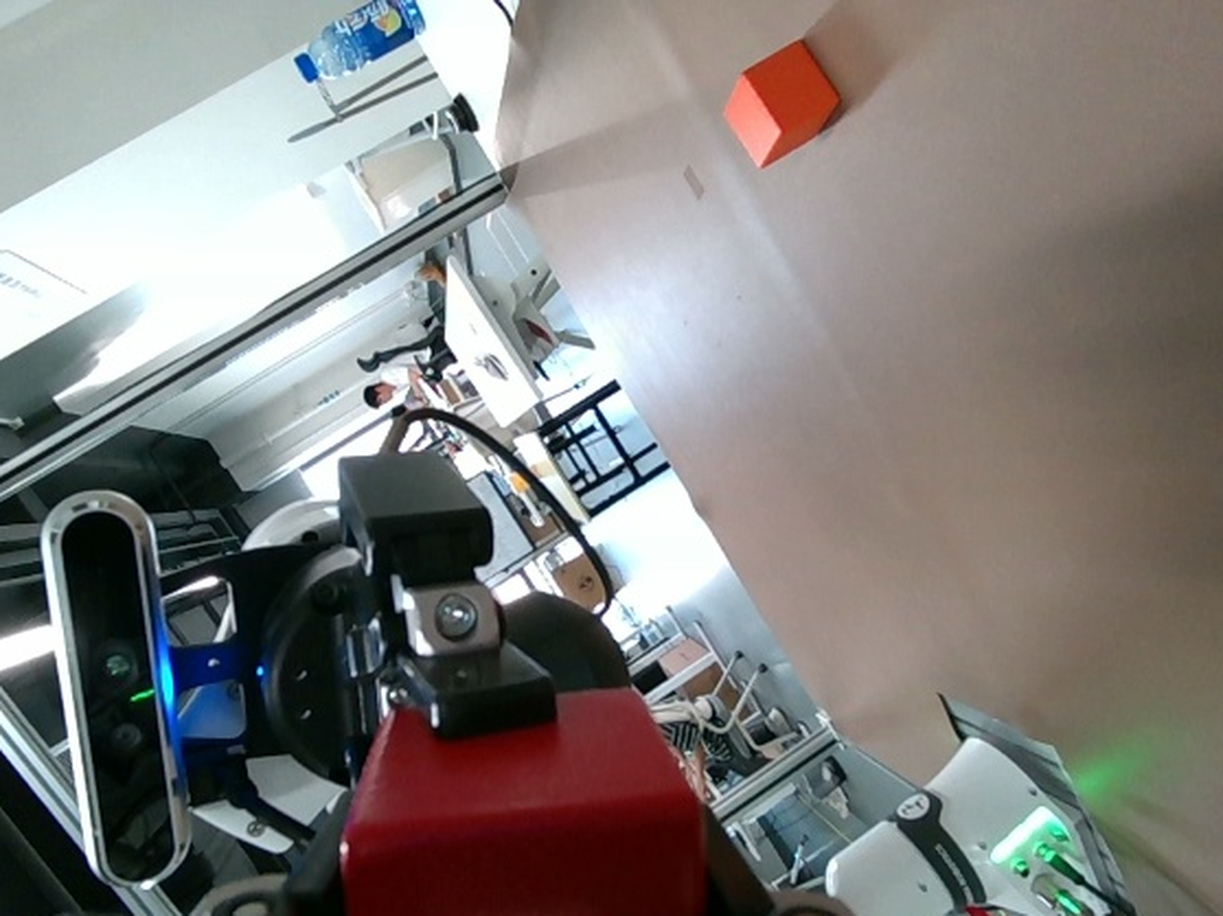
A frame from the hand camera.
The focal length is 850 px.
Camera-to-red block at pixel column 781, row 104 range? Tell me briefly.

55.4 centimeters or so.

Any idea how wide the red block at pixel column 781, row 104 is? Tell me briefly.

Around 6.6 centimeters, I'd say.

